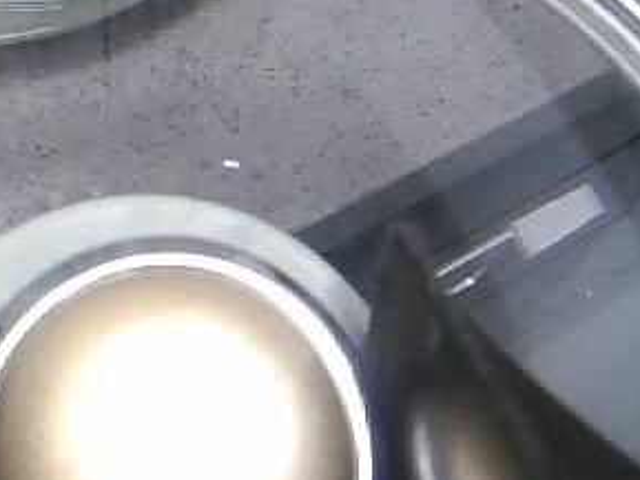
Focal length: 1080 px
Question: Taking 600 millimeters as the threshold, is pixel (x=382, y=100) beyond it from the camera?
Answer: No

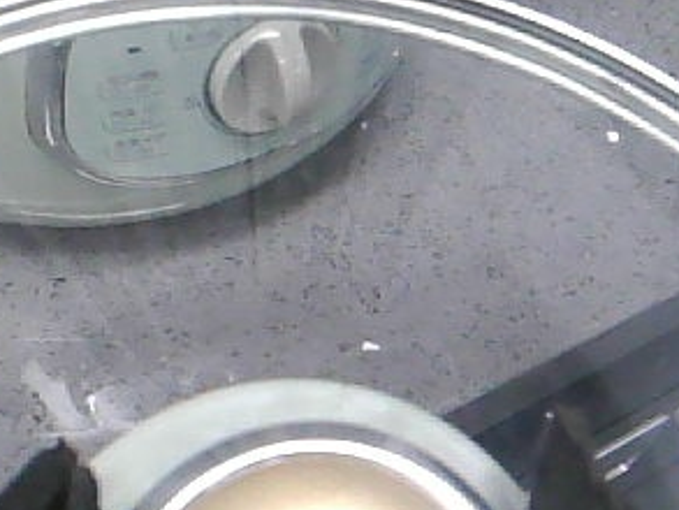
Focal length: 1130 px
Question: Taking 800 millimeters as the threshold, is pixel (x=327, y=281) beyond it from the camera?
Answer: No

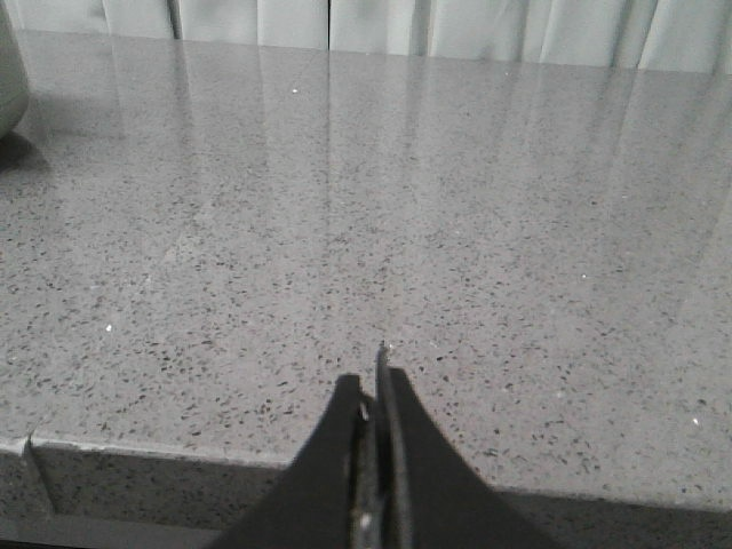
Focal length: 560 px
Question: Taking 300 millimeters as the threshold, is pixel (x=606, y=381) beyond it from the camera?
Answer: No

